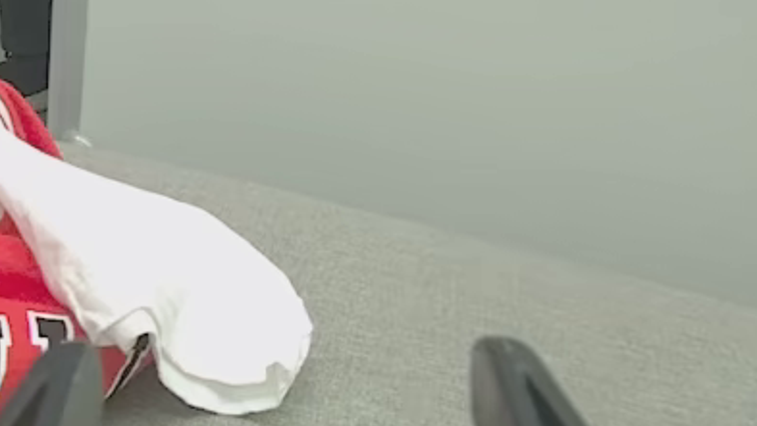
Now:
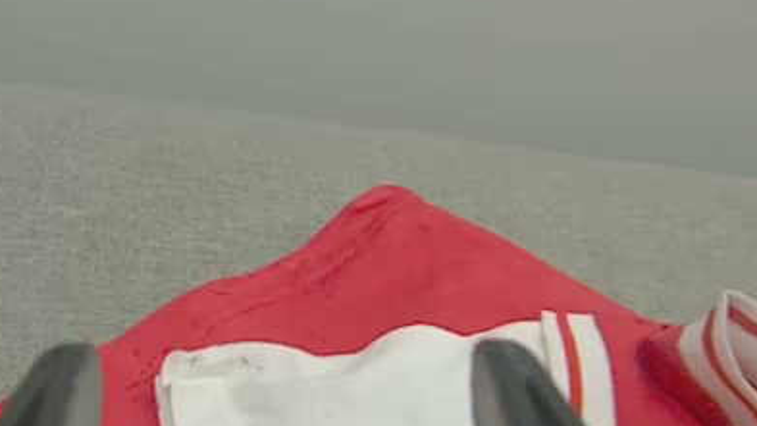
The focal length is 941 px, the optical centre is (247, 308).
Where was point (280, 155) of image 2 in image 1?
[724, 335]
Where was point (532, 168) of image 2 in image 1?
out of view
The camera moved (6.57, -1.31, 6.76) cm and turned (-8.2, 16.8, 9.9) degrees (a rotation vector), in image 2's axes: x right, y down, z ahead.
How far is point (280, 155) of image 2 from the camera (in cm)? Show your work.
Same point in image 1: (724, 335)
Lens distortion: small
With the camera's turn undone = (724, 335) rotated by (8.2, -16.8, -9.9) degrees = (405, 150)
Disparity in x = 405 - 280 = 125 px
Pixels from centre = 405 - 247 = 158 px
Depth = (focal length * move right - pixels from centre * move ahead) / disparity = (941 * 6.57 - 158 * 6.76) / 125 = (6182.37 - 1068.08) / 125 = 5114.29 / 125 = 40.9 cm
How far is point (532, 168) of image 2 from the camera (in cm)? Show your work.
Same point in image 1: out of view, so can't triangulate
Estimated depth: about 44.3 cm
